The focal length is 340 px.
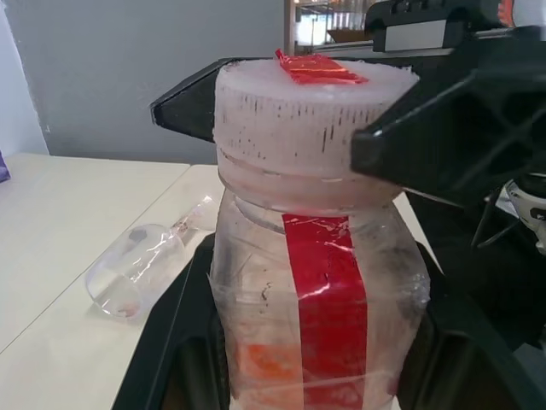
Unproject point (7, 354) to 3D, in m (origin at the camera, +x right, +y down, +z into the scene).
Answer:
(-0.213, 0.119, 0.266)

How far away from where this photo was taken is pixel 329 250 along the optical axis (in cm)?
5.8

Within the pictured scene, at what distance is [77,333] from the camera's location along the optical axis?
0.284 m

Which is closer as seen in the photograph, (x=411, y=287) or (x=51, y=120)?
(x=411, y=287)

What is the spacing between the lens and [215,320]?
0.199ft

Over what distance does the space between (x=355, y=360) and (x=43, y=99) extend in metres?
0.866

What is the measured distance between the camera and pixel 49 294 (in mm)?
327

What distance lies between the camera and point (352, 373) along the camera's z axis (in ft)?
0.202

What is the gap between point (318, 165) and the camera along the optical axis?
5.5cm

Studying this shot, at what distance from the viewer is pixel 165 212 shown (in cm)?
47.8

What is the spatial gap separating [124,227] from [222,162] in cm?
42.2

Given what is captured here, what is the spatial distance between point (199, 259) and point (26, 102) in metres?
0.833

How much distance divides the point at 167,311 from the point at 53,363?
0.269 metres

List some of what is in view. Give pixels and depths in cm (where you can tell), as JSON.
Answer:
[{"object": "red label strip", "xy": [328, 299], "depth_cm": 5.5}, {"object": "wine glass", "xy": [140, 269]}]

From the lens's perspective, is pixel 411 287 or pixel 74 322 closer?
pixel 411 287

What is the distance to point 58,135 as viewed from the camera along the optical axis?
2.462 feet

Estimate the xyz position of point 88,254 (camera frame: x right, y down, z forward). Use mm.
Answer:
(-215, 56, 387)

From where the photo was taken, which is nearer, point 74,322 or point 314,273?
point 314,273
